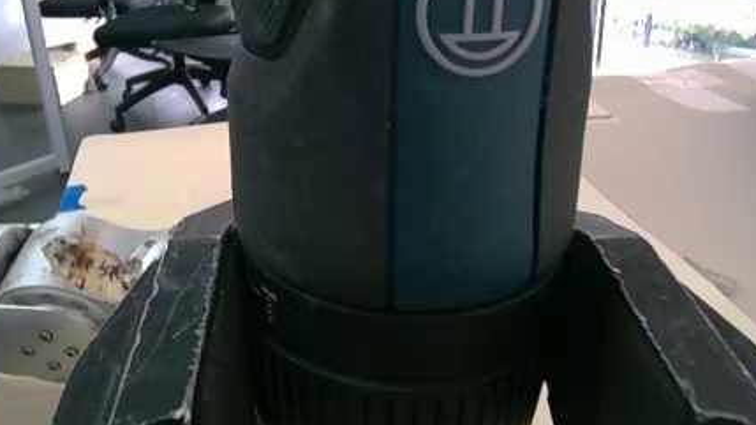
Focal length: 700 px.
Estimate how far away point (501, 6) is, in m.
0.06
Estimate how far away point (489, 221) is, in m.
0.07
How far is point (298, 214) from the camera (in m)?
0.07
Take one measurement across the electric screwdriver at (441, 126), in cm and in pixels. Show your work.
Physical span ~ 3.5 cm
Edges: (231, 126), (582, 126)
Span in the image = 582 - 231 = 351 px
